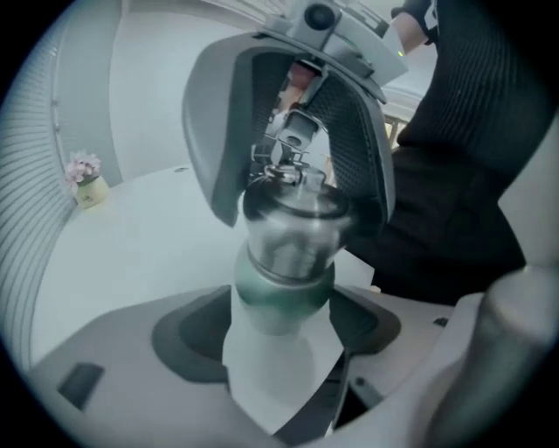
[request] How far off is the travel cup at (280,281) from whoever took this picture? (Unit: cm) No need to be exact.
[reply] Approximately 7 cm.
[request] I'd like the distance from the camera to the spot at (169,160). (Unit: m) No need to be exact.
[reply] Approximately 1.15 m.
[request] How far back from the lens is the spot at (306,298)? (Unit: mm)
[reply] Approximately 74 mm.
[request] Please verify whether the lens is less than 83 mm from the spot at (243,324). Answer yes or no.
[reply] No.
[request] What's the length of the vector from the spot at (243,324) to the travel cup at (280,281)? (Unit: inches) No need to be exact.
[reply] Approximately 4 in.
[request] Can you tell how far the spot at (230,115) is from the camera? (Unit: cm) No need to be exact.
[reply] Approximately 4 cm.
